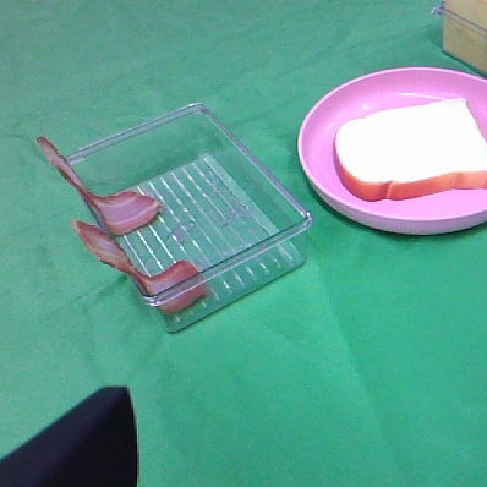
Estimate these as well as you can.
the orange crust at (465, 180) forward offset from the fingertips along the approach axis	39.8 centimeters
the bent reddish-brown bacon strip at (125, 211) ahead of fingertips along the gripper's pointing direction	40.8 centimeters
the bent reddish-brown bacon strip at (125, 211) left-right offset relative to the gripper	16.3 centimeters left
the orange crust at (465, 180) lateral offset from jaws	12.7 centimeters right
